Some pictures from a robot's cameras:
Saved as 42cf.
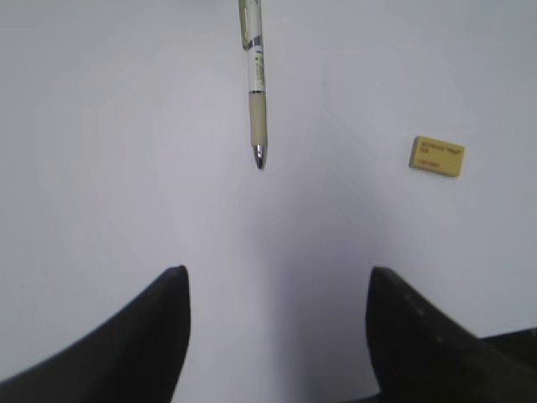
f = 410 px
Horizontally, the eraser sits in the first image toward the right.
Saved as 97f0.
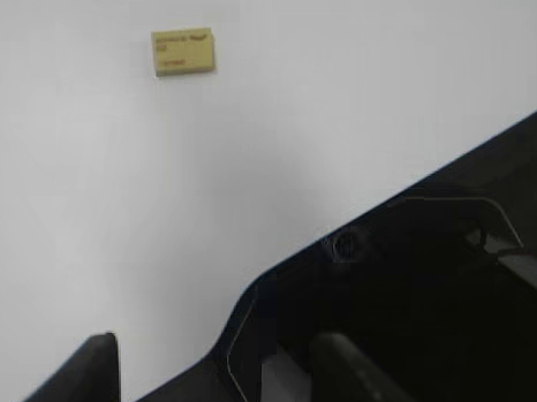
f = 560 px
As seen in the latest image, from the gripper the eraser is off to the left.
